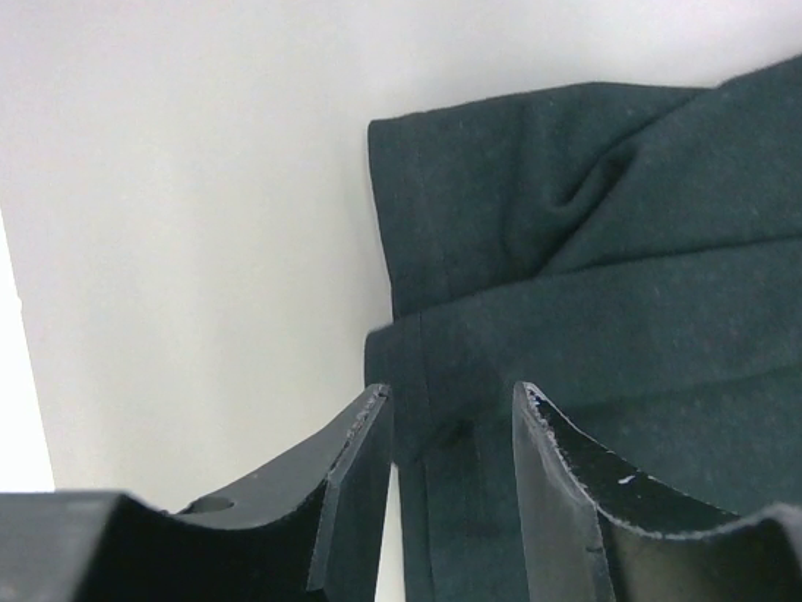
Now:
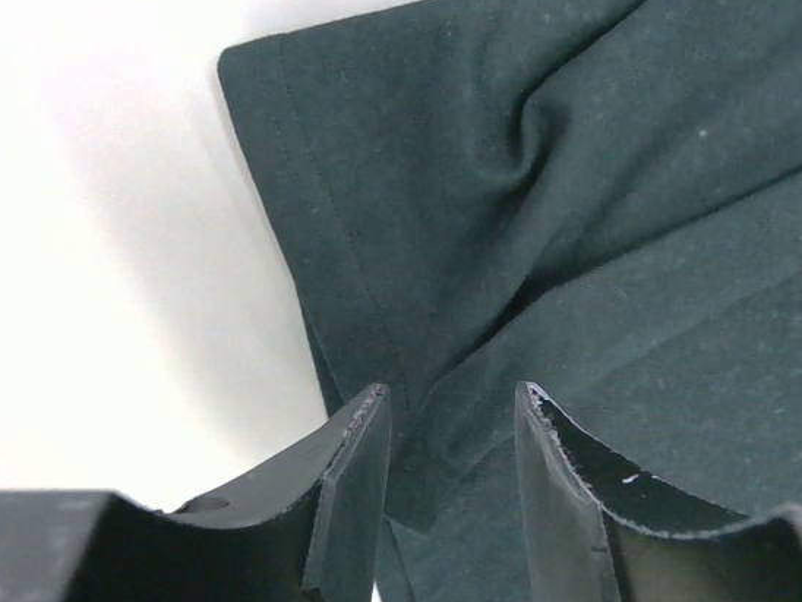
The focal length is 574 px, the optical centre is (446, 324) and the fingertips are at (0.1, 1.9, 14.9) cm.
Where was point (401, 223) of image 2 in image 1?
[487, 250]
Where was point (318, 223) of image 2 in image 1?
[419, 241]
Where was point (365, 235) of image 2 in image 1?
[456, 257]
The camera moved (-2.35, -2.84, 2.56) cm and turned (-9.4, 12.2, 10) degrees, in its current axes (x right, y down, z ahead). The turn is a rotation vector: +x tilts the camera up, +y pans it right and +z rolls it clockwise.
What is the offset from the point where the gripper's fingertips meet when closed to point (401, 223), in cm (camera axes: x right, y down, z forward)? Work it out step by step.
In image 1: (487, 250)
Lens distortion: small
With the camera's turn undone = (487, 250) rotated by (9.4, -12.2, -10) degrees = (341, 155)
Parallax in y = 155 - 223 = -68 px
Pixels from centre = 155 - 324 = -169 px
Depth = (focal length × move down - pixels from centre × move ahead) / parallax = (574 × (-2.84) - (-169) × 2.56) / (-68) = (-1630.16 - (-432.64)) / (-68) = -1197.52 / (-68) = 17.6 cm
Right of the camera = (x - centre x) × depth / focal length = (401 - 446) × 17.6 / 574 = -1.4 cm
Down from the camera = (y - centre y) × depth / focal length = (223 - 324) × 17.6 / 574 = -3.1 cm
Offset = (right, down, depth) - fingertips = (-1.4, -3.1, 17.6) - (0.1, 1.9, 14.9) = (-1.5, -5.0, 2.7) cm
Would closing now pinch that exact spot? no
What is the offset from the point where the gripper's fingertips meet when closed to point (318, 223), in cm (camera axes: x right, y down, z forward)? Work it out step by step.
In image 1: (419, 241)
Lens distortion: small
With the camera's turn undone = (419, 241) rotated by (9.4, -12.2, -10) degrees = (266, 154)
Parallax in y = 154 - 223 = -69 px
Pixels from centre = 154 - 324 = -170 px
Depth = (focal length × move down - pixels from centre × move ahead) / parallax = (574 × (-2.84) - (-170) × 2.56) / (-69) = (-1630.16 - (-435.2)) / (-69) = -1194.96 / (-69) = 17.3 cm
Right of the camera = (x - centre x) × depth / focal length = (318 - 446) × 17.3 / 574 = -3.9 cm
Down from the camera = (y - centre y) × depth / focal length = (223 - 324) × 17.3 / 574 = -3.0 cm
Offset = (right, down, depth) - fingertips = (-3.9, -3.0, 17.3) - (0.1, 1.9, 14.9) = (-4.0, -4.9, 2.4) cm
Would closing now pinch that exact spot? no
